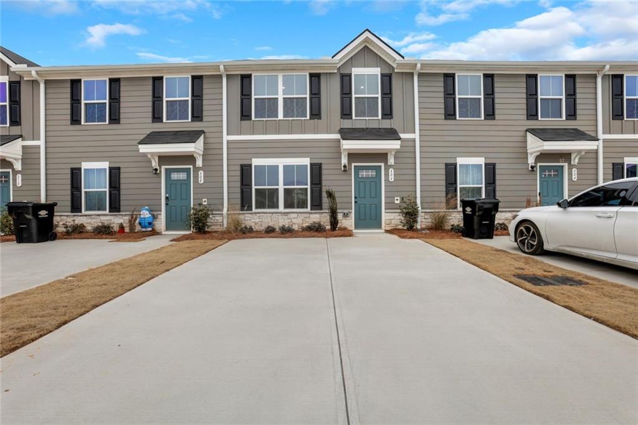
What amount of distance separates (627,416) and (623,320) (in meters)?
1.78

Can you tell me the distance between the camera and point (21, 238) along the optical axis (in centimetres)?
1015

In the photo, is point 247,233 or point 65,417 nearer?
point 65,417

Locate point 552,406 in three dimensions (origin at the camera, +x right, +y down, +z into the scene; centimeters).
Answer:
(142, 118, 210)

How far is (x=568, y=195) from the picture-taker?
1214cm

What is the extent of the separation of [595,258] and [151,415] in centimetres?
676

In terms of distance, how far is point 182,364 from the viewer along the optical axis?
103 inches

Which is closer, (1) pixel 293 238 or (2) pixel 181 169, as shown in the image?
(1) pixel 293 238

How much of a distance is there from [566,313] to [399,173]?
8.73m

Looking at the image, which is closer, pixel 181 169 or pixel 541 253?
pixel 541 253

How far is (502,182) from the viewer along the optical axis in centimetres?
1217

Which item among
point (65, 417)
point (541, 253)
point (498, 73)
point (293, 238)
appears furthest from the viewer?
point (498, 73)

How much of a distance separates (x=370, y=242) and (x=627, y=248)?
5141 mm

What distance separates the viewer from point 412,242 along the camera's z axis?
29.9 ft

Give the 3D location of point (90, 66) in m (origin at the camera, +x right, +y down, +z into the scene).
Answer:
(-7.88, -5.01, 11.88)

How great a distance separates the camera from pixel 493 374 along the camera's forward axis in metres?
2.46

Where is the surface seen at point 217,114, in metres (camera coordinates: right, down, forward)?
(-3.59, -3.43, 12.15)

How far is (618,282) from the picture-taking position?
193 inches

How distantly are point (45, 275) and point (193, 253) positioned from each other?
256 cm

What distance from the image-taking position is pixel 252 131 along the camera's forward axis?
12094 millimetres

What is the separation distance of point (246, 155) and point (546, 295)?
9.98m

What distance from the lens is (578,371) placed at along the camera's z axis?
8.19 ft

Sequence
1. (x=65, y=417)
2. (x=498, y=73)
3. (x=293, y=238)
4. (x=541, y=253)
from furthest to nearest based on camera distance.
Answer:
(x=498, y=73)
(x=293, y=238)
(x=541, y=253)
(x=65, y=417)
